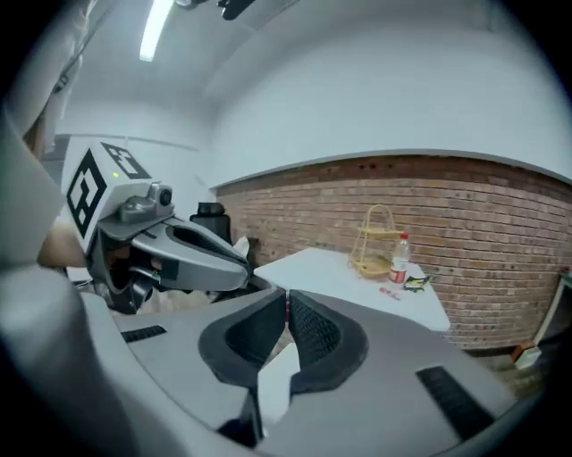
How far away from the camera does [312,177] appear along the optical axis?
1.06 metres

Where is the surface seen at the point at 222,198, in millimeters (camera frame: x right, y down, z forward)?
(-1059, -457, 2041)

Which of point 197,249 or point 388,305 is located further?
point 388,305

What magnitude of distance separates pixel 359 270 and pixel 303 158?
841 millimetres

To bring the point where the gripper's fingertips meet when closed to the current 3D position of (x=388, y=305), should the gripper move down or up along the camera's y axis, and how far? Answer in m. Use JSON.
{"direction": "down", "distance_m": 0.209}

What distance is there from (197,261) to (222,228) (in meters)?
1.60

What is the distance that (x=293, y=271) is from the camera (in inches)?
25.61

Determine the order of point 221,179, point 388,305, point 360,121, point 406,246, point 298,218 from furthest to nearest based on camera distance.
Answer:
point 221,179
point 298,218
point 360,121
point 406,246
point 388,305

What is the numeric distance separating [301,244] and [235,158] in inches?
51.67

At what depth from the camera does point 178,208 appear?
184.4 cm

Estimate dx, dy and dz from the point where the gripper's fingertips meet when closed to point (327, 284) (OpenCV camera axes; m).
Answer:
(0.173, 0.188, 0.425)

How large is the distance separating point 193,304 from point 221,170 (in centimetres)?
177.0

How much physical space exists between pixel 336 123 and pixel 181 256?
42.22 inches

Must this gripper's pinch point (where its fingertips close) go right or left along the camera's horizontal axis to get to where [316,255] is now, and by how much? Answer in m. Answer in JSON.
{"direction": "right", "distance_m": 0.203}

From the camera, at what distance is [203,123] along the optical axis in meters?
1.88

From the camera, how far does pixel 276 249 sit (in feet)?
4.42

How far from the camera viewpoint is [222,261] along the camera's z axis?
10.3 cm

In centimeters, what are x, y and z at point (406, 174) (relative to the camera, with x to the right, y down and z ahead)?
(72.6, -32.2, 64.8)

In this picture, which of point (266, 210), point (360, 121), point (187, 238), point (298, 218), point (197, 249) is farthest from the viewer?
point (266, 210)

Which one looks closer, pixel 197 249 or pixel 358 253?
pixel 197 249

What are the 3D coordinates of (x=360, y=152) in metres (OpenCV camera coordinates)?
(0.440, -0.454, 0.706)

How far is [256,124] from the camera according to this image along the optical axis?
1.26m

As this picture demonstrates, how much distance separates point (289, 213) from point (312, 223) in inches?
9.81

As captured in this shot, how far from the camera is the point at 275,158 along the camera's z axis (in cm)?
111.9

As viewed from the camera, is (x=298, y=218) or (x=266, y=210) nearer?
(x=298, y=218)

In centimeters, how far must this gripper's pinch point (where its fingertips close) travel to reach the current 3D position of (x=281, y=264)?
65.3

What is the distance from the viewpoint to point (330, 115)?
2.554 feet
